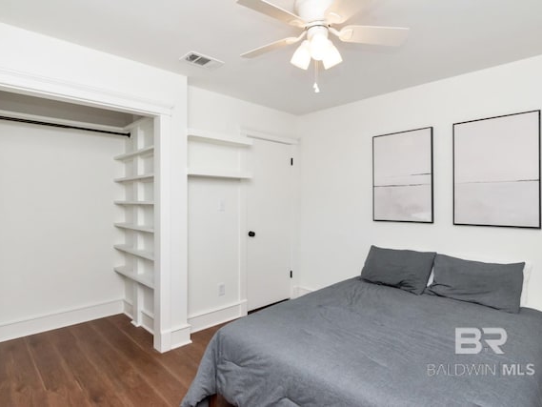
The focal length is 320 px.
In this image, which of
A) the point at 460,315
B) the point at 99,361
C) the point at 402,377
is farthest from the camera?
the point at 99,361

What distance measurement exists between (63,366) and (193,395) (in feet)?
4.47

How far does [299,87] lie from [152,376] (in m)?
2.84

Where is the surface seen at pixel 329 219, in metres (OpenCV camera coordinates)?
(0.71, 0.20, 3.87)

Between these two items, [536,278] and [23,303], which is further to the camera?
[23,303]

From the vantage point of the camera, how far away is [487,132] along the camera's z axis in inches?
106

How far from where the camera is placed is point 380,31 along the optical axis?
5.38 ft

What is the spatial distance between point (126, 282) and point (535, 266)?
13.2 feet

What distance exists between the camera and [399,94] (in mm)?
3239

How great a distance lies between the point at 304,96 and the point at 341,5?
195 cm

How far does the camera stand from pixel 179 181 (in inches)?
114

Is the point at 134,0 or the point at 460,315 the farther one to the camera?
the point at 460,315

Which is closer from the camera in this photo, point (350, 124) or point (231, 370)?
point (231, 370)

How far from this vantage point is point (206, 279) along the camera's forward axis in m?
3.34

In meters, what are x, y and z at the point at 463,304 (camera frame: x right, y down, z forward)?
(1.47, 0.77, 2.42)

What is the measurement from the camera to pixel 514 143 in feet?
8.36

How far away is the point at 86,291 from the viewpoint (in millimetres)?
3489

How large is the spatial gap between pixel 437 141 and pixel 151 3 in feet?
8.58

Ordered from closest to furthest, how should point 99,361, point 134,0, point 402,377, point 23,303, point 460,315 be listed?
1. point 402,377
2. point 134,0
3. point 460,315
4. point 99,361
5. point 23,303

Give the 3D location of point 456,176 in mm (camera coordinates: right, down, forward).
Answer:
(1674, -240, 2844)

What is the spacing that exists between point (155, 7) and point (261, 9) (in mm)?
814

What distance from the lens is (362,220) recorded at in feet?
11.6

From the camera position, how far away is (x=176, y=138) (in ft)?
9.44
